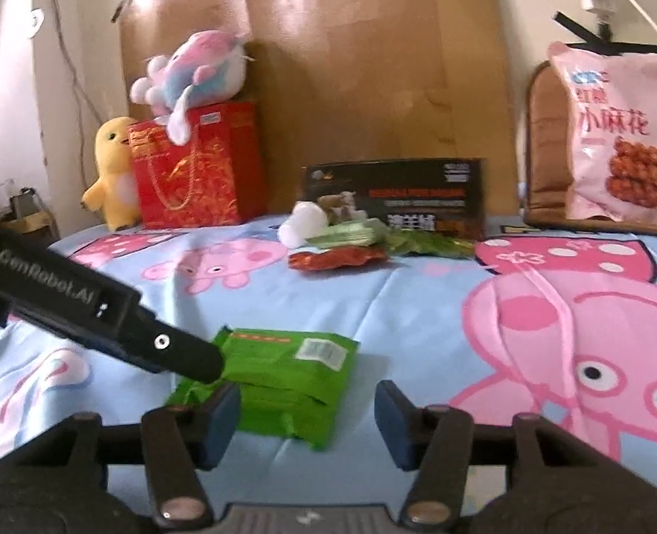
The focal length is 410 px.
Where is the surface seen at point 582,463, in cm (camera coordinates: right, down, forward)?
(5.0, 3.7, 6.3)

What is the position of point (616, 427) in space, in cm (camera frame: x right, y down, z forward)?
(12.3, 6.5, 13.5)

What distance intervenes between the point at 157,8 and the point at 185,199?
1.423 feet

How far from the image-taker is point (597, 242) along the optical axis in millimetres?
362

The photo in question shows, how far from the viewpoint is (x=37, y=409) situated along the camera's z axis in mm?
181

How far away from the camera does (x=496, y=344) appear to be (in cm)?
20.9

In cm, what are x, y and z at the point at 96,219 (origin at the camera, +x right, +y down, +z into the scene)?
(-53.7, -12.0, 85.9)

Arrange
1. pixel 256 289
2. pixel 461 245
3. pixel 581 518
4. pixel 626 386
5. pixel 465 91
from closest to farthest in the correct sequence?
pixel 581 518, pixel 626 386, pixel 256 289, pixel 461 245, pixel 465 91

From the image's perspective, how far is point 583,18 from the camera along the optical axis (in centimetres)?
43.5

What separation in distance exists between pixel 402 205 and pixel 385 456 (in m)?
0.311

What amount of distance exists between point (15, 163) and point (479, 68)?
1.007m

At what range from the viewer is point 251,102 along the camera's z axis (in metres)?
0.655

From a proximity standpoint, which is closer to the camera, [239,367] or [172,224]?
[239,367]

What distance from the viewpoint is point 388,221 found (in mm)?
434

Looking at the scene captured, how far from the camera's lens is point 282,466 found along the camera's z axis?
14.7cm

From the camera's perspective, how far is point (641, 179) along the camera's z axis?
1.269 feet

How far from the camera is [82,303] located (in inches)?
4.33

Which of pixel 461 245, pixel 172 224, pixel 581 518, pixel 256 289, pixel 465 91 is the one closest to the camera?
pixel 581 518

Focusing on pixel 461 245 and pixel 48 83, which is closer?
pixel 461 245

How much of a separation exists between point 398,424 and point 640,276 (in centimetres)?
28.3

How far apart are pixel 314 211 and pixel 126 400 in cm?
29.7

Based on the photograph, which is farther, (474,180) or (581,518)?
(474,180)

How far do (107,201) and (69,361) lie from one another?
560 mm
